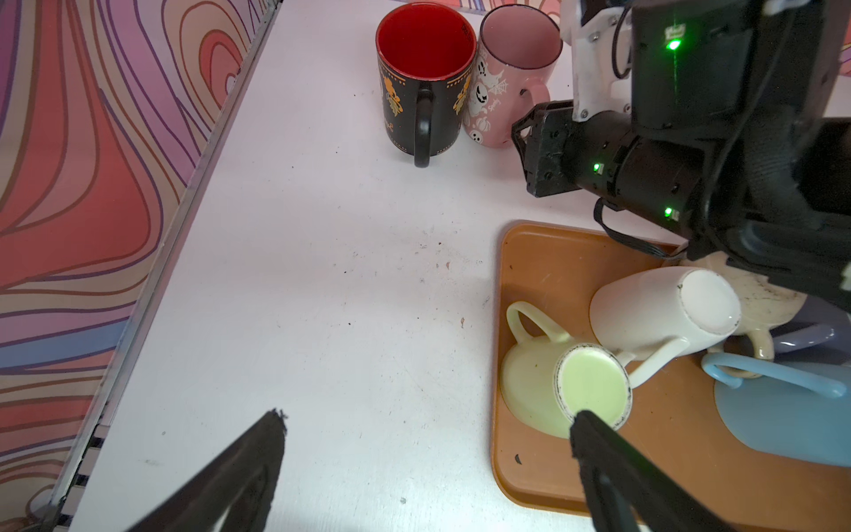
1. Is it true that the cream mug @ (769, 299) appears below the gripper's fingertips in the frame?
No
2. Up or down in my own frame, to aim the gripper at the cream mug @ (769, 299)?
Down
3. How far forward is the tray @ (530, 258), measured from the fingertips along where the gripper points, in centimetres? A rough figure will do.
~25 centimetres
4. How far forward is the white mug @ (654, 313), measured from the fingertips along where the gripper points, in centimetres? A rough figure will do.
~15 centimetres
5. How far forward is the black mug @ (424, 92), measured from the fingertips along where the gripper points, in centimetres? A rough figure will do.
~27 centimetres
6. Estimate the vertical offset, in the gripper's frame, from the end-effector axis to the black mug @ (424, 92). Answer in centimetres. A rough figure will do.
Up by 9 centimetres
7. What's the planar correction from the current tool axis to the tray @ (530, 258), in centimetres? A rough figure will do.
Right by 12 centimetres, down by 7 centimetres
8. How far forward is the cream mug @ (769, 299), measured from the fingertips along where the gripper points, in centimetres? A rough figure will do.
~16 centimetres
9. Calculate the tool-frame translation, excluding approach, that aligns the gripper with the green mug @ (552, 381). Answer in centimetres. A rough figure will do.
Right by 9 centimetres, down by 8 centimetres
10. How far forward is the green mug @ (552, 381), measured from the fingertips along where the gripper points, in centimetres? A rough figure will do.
~9 centimetres
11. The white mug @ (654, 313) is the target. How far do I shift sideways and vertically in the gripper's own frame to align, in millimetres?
Right by 198 millimetres, down by 67 millimetres
